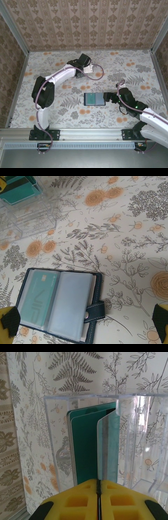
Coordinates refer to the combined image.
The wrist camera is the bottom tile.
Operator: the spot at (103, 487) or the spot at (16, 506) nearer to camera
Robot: the spot at (103, 487)
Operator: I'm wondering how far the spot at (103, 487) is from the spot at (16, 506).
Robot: 0.606m
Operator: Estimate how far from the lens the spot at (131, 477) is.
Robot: 0.191m
